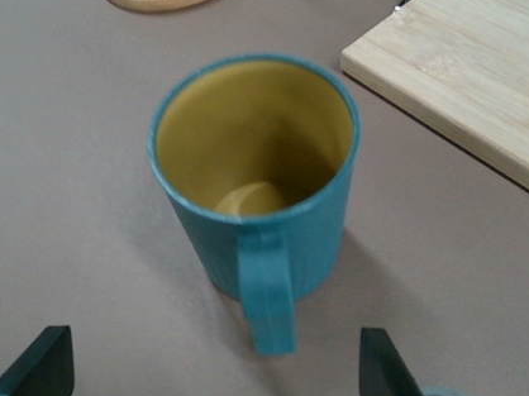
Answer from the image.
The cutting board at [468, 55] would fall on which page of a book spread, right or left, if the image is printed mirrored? left
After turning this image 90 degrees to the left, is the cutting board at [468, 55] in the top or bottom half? top
